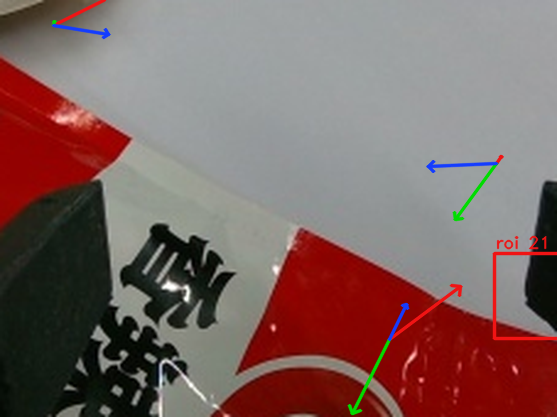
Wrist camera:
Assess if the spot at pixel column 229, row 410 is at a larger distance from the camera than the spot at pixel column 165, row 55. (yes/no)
No.
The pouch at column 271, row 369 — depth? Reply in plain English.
Roughly 138 millimeters.
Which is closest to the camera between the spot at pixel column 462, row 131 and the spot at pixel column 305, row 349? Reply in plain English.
The nearer one is the spot at pixel column 305, row 349.
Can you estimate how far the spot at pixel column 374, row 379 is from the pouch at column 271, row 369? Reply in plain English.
It comes to 28 millimeters.
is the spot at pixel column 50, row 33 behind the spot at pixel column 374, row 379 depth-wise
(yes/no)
Yes.
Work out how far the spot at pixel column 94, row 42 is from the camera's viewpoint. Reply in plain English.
Approximately 182 millimeters.
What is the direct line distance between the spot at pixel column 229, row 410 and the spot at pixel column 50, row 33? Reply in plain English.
Roughly 136 millimeters in a straight line.
